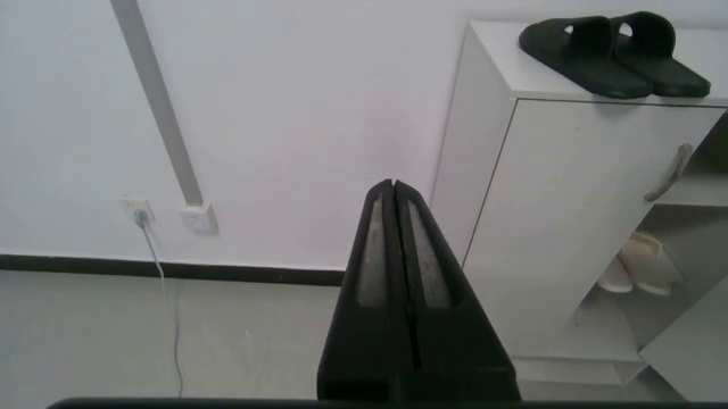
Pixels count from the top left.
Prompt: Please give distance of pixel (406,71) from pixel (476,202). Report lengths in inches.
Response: 11.5 inches.

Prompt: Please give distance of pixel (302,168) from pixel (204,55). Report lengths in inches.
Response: 11.3 inches.

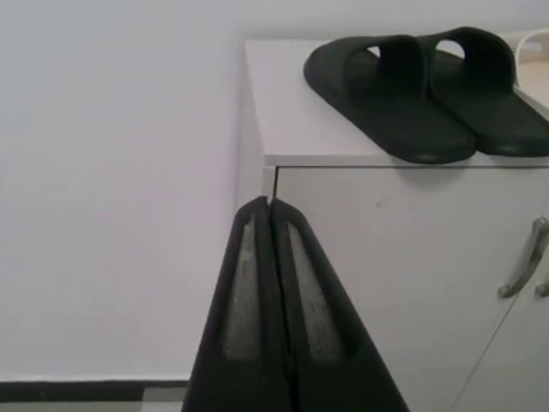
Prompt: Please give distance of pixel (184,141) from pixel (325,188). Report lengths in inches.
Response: 12.8 inches.

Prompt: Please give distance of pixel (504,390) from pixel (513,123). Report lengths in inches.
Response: 13.9 inches.

